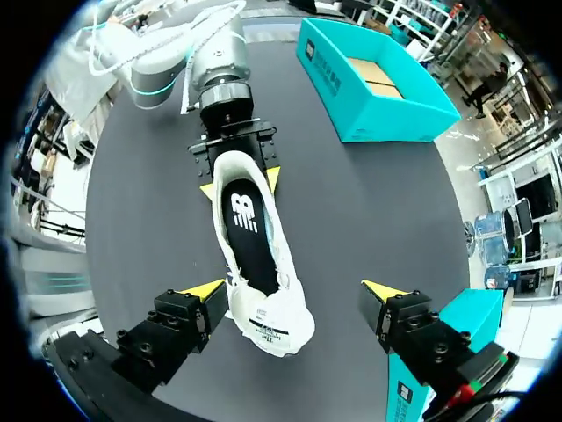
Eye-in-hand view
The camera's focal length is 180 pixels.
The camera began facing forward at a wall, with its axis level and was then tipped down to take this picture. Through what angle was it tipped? 77°
